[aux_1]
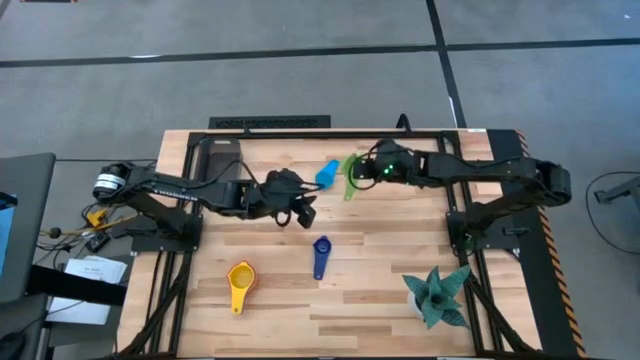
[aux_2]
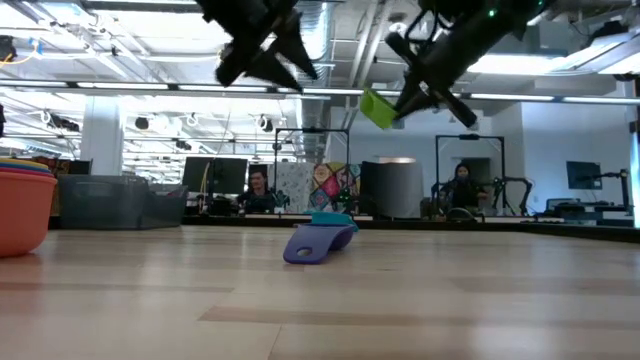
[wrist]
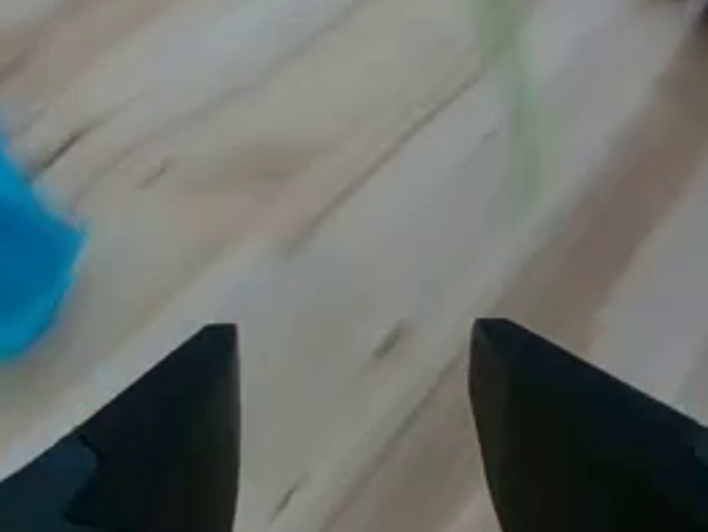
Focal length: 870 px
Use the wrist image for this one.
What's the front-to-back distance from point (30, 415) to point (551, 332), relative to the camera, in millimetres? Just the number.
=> 87
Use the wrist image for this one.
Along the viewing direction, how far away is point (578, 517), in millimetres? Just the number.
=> 80
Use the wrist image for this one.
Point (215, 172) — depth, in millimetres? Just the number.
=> 379
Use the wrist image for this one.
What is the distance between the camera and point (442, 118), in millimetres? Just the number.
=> 442
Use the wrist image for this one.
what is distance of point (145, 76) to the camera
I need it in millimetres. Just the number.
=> 400
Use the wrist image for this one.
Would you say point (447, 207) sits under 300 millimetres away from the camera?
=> Nope.
